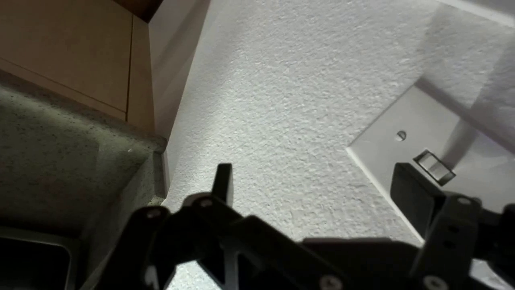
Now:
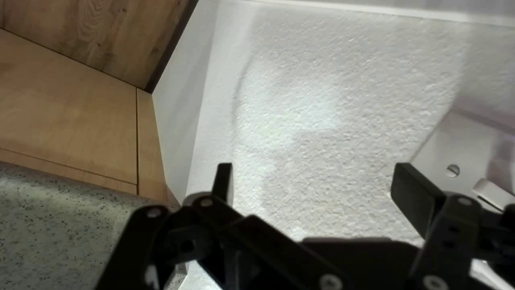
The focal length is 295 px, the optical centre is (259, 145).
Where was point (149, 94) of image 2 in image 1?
[146, 23]
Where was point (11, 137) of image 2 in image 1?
[2, 45]
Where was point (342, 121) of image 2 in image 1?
[324, 80]
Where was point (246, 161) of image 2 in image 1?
[233, 105]
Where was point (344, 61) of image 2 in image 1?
[338, 23]
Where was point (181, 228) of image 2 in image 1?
on the gripper
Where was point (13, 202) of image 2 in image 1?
[6, 109]
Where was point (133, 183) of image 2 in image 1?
[123, 111]
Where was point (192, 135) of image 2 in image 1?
[185, 72]
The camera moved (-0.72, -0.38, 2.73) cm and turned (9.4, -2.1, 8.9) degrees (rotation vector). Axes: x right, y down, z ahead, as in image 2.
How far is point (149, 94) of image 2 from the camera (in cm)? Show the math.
Match in image 1: (146, 23)
Lens distortion: small
Without the rotation = (146, 23) rotated by (-9.4, 2.1, -8.9) degrees = (150, 94)
Shift in x = 150 - 149 = 1 px, too small to triangulate
Depth by eye ≈ 116.6 cm
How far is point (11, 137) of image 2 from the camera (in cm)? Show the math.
Match in image 1: (2, 45)
Lens distortion: small
Without the rotation = (2, 45) rotated by (-9.4, 2.1, -8.9) degrees = (20, 136)
Shift in x = 20 - 11 = 9 px, too small to triangulate
Depth by eye ≈ 48.8 cm
